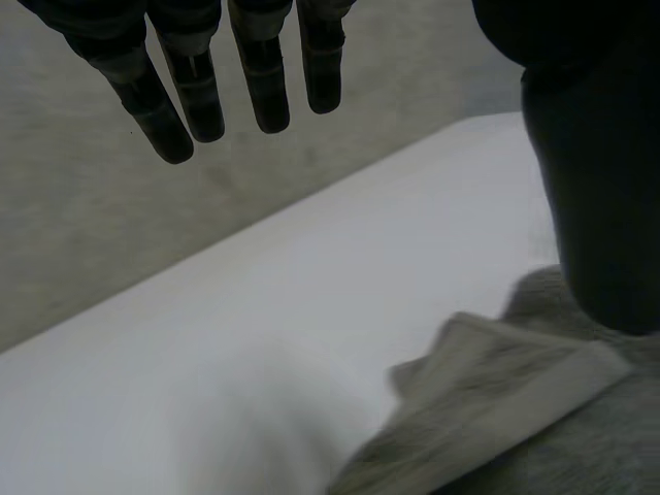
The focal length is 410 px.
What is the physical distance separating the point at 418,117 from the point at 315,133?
27.0cm

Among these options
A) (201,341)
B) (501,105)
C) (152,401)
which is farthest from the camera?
(501,105)

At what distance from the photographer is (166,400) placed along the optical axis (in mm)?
366

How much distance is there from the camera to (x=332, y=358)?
1.155ft

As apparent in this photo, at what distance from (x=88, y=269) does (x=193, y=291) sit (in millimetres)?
186

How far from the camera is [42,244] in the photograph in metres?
0.57

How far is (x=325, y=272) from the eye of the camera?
0.49 m

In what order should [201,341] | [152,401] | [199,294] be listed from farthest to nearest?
[199,294] → [201,341] → [152,401]

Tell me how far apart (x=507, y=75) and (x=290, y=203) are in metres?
0.70

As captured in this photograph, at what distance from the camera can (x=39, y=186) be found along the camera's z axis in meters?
0.56

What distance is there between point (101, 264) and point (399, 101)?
65.3 centimetres

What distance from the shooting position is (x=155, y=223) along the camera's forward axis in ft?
2.12

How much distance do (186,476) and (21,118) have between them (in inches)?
20.48

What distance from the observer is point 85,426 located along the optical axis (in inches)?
14.49

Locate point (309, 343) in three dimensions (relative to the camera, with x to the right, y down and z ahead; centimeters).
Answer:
(-2.0, 8.7, 37.7)

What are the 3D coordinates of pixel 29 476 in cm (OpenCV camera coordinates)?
(-24.8, 18.6, 33.0)

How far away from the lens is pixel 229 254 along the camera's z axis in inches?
25.27

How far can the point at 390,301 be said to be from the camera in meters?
0.41

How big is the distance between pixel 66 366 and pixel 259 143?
0.45 meters

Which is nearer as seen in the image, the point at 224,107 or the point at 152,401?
the point at 152,401

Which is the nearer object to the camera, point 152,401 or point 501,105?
point 152,401

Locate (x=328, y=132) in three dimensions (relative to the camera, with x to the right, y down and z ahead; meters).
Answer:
(-0.005, -0.230, 0.785)

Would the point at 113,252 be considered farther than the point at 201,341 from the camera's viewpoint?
Yes
